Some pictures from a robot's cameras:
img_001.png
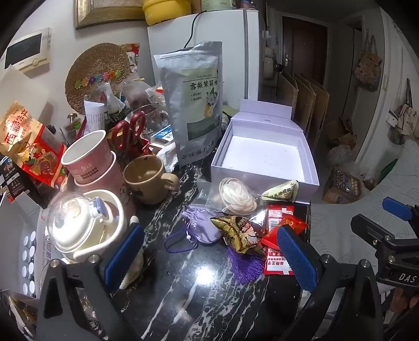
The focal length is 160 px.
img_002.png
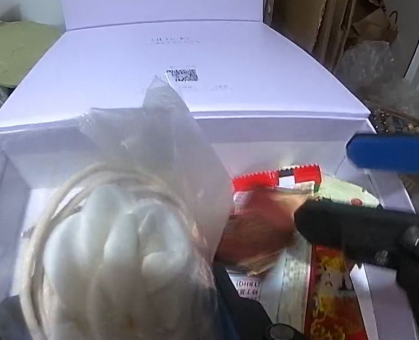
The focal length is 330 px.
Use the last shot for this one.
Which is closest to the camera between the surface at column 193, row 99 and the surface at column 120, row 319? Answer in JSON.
{"answer": "surface at column 120, row 319"}
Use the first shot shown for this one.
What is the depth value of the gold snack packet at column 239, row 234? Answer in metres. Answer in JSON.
{"answer_m": 0.208}
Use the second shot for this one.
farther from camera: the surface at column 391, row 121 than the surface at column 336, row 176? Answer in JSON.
{"answer": true}
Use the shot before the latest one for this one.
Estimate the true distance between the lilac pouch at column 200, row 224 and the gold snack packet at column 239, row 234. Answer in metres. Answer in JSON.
{"answer_m": 0.071}
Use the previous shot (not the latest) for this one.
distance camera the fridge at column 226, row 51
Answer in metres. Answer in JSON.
{"answer_m": 0.486}
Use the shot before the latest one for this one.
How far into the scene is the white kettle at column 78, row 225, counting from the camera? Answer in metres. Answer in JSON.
{"answer_m": 0.120}
